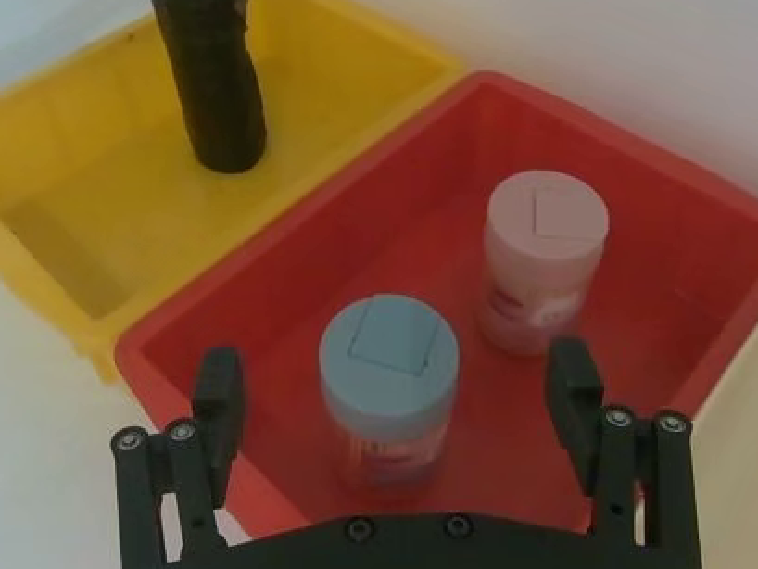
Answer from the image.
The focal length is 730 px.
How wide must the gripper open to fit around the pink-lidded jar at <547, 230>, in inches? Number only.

1.9

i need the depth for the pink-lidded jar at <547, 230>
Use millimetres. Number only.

304

